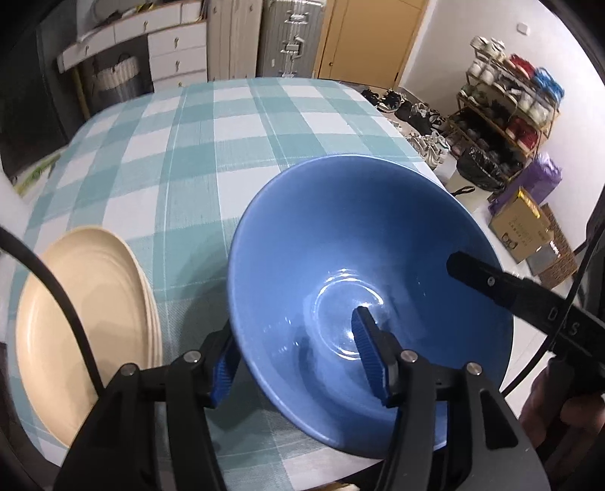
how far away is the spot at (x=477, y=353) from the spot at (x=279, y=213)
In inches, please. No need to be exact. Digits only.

6

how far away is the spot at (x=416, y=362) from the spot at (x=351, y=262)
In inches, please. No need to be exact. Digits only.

4

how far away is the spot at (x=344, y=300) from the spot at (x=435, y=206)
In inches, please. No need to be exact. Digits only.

4

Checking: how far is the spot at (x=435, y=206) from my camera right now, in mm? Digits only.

146

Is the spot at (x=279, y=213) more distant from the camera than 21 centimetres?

No

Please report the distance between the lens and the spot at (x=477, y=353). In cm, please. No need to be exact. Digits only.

11

